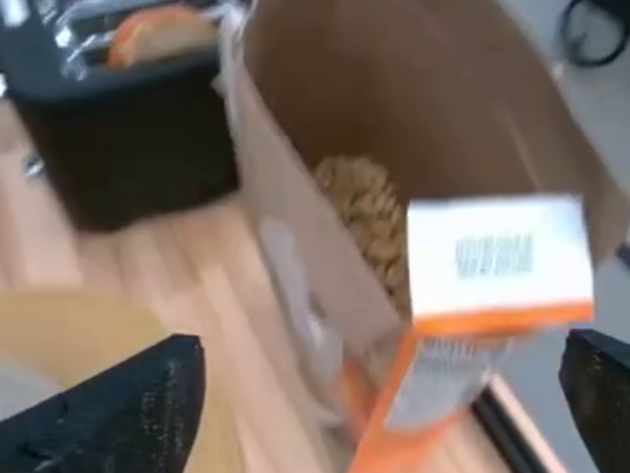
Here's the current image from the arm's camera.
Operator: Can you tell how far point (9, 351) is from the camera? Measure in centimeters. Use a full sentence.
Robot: Along the camera's viewing axis, point (9, 351) is 45.9 centimeters out.
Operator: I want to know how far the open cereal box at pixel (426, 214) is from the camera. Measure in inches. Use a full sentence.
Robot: The estimated depth of the open cereal box at pixel (426, 214) from the camera is 7.0 inches.
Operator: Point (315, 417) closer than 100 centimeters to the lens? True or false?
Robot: true
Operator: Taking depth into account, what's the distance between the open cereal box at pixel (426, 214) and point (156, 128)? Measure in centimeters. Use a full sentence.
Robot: The estimated distance from point (156, 128) to the open cereal box at pixel (426, 214) is 33.1 centimeters.
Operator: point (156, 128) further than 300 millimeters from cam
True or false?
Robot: true
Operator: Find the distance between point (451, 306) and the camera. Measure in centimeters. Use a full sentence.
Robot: In this image, the depth of point (451, 306) is roughly 17.4 centimeters.
